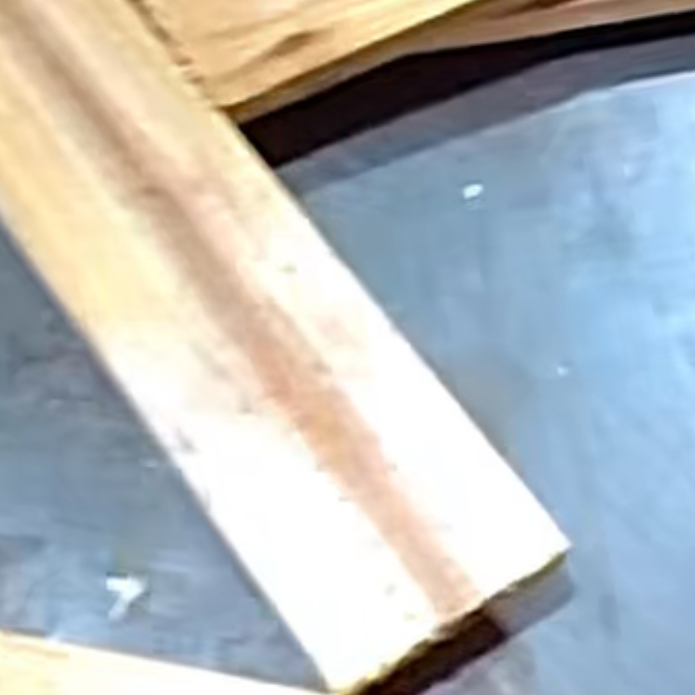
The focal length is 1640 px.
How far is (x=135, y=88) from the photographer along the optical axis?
541mm

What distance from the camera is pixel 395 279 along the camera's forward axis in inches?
21.30

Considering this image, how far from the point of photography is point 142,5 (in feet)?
1.833

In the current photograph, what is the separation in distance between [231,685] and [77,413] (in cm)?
11.2

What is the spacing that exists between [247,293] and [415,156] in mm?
105

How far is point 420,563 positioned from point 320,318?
85 millimetres

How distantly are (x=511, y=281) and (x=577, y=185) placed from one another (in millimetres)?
53

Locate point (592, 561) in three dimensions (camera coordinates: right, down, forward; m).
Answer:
(0.074, 0.065, 0.503)

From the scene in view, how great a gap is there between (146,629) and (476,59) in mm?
240

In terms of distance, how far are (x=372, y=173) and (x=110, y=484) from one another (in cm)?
14.7

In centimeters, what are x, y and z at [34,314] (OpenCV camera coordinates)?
(-10.4, -1.1, 53.9)

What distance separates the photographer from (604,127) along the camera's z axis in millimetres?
598

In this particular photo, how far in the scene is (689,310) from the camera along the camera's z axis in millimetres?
553

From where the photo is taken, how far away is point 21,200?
52.6cm

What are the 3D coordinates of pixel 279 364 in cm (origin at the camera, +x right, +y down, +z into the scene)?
(-2.1, 0.5, 49.8)

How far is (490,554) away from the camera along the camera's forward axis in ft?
1.540

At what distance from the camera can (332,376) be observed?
49.6cm

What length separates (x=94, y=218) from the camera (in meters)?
0.517
